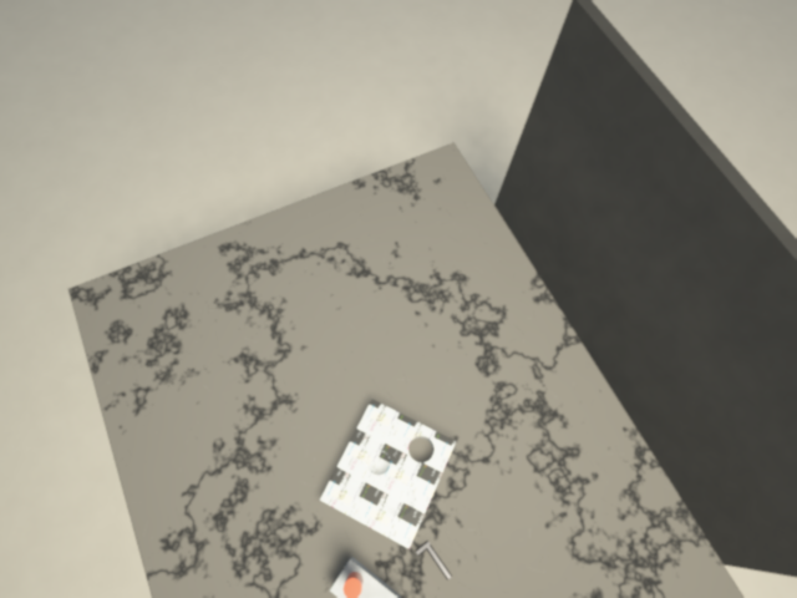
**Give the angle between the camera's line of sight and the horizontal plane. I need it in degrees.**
68°.

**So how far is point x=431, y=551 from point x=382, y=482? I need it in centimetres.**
10 centimeters.

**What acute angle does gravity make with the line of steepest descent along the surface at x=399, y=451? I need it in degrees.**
90°.

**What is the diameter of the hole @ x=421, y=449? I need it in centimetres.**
4 centimeters.

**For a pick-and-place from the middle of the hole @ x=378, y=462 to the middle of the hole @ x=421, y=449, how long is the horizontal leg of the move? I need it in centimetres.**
6 centimeters.

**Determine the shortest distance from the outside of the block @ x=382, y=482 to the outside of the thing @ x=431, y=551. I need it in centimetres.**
1 centimeter.

